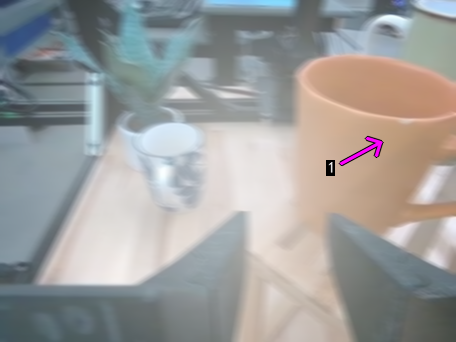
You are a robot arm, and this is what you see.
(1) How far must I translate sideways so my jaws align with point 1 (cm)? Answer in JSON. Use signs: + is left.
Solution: {"left_cm": -4.6}
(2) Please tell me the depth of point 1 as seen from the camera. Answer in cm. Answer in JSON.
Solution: {"answer_cm": 14.7}
